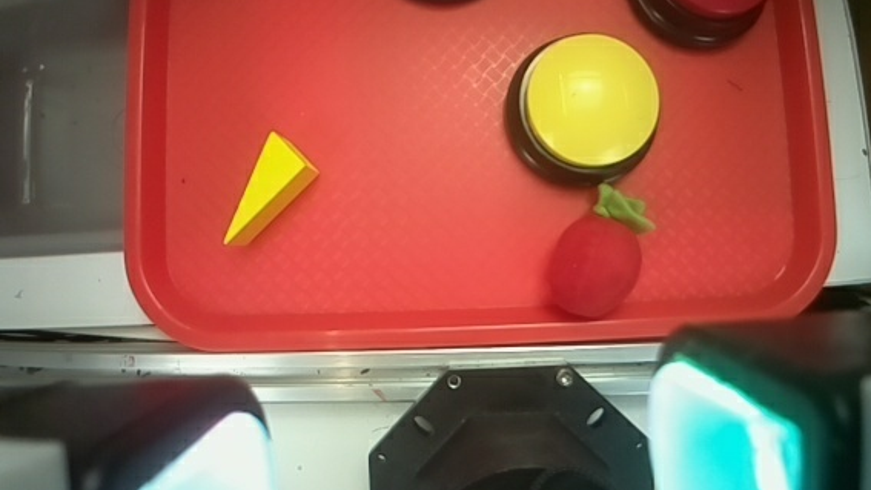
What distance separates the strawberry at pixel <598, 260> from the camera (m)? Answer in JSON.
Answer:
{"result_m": 0.26}
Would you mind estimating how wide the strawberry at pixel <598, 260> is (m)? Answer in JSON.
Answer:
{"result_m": 0.04}
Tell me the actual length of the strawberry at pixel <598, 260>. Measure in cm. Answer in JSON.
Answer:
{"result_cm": 7}
